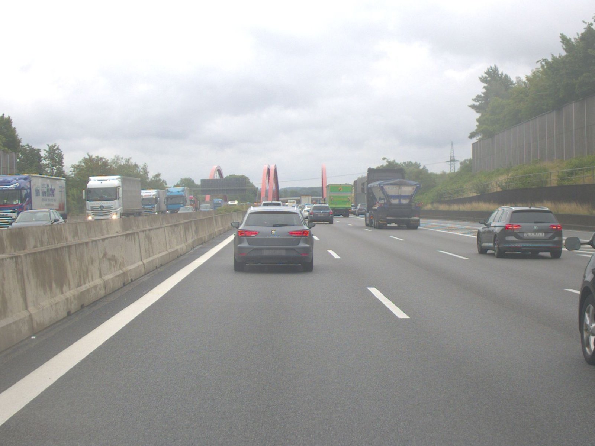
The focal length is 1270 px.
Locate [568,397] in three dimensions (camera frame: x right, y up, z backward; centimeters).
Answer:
(214, -137, -1010)

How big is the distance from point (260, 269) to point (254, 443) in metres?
20.2

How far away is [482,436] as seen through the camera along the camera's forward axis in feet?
27.8

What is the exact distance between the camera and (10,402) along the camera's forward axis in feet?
31.4

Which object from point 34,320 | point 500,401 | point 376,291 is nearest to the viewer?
point 500,401

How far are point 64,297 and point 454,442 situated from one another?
875 centimetres

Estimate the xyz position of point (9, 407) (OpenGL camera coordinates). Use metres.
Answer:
(-2.12, -1.35, -9.35)

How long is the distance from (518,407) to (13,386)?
402cm

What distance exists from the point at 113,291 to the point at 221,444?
12.4m

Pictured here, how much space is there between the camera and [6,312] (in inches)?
502

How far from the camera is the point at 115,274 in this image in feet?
67.8

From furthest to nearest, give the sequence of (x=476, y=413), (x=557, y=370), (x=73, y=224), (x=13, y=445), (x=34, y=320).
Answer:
(x=73, y=224), (x=34, y=320), (x=557, y=370), (x=476, y=413), (x=13, y=445)

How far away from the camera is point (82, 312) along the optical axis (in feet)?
55.0

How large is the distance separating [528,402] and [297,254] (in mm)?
15294

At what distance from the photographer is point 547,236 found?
1308 inches

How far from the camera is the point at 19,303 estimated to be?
13.3 metres

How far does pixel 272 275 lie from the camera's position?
85.1ft

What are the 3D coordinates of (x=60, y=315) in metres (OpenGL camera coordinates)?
(-2.84, -1.11, -15.29)

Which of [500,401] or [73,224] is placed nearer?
[500,401]

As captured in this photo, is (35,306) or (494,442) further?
(35,306)

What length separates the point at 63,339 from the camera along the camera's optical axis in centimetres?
1379

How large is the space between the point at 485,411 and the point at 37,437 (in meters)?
3.28

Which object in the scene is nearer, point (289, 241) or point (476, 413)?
point (476, 413)
